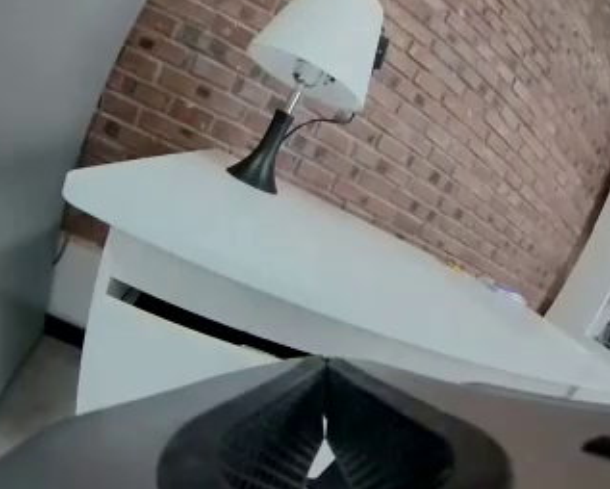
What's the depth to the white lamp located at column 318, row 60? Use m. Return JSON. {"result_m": 0.353}
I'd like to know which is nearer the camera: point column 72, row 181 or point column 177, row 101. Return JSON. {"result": "point column 72, row 181"}
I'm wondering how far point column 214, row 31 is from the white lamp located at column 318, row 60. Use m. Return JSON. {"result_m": 0.467}
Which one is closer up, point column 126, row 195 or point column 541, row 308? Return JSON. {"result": "point column 126, row 195"}
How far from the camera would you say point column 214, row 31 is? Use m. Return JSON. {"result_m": 0.619}
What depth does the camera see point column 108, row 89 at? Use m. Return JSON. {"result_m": 0.616}
